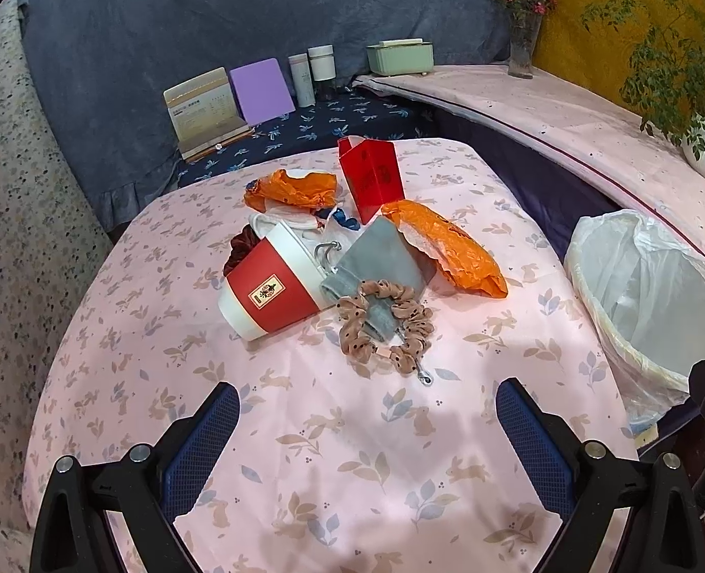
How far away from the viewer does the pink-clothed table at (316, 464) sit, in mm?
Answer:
Approximately 195 mm
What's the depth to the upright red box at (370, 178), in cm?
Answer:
Approximately 35.7 cm
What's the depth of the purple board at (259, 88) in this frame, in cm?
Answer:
Approximately 85.2 cm
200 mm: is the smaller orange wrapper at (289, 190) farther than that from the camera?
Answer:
Yes
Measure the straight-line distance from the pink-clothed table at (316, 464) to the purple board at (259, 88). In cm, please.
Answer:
Approximately 104.6 cm
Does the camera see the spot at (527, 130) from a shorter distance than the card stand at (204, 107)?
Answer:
Yes
